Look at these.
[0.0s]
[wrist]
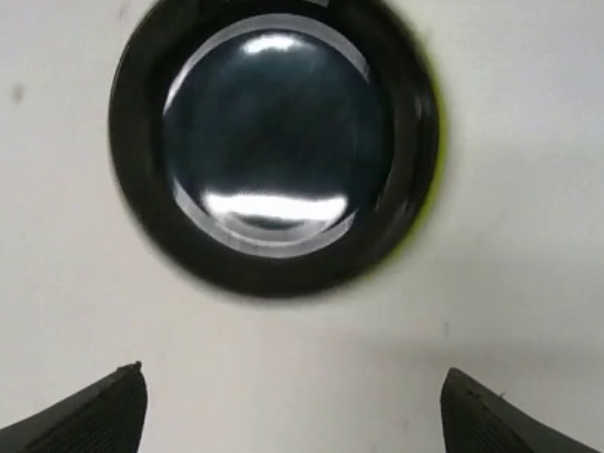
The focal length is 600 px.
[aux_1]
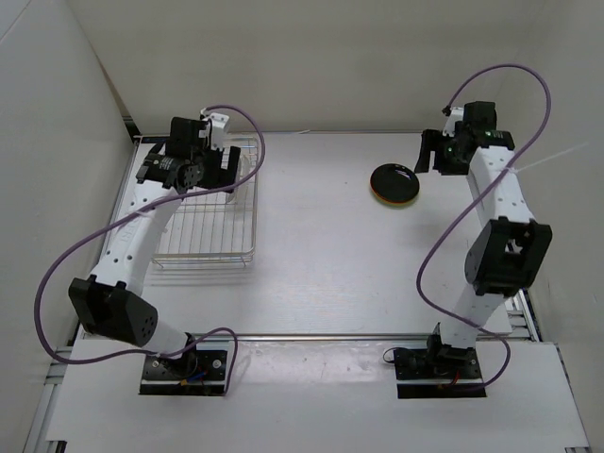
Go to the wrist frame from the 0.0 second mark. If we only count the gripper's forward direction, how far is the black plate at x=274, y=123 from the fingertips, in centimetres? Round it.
16 centimeters

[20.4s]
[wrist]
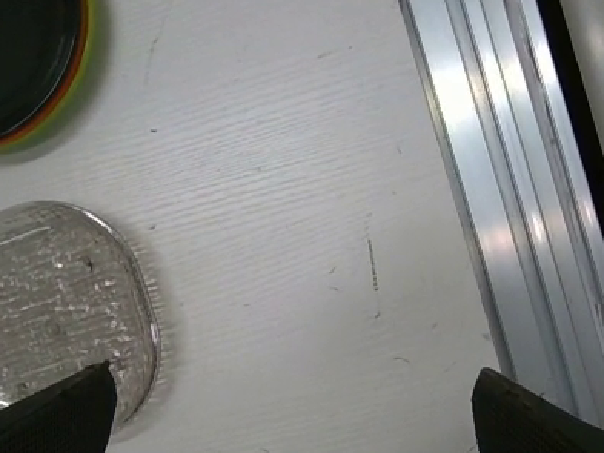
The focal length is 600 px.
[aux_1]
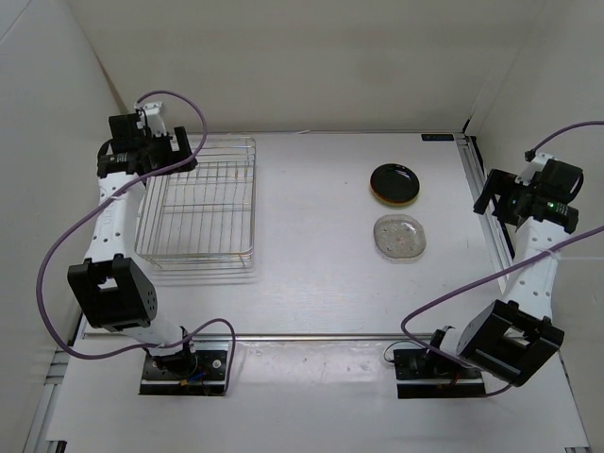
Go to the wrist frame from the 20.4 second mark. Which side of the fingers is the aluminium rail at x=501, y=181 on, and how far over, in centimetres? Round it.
11 centimeters to the right

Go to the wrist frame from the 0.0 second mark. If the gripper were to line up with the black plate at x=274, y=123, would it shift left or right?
left

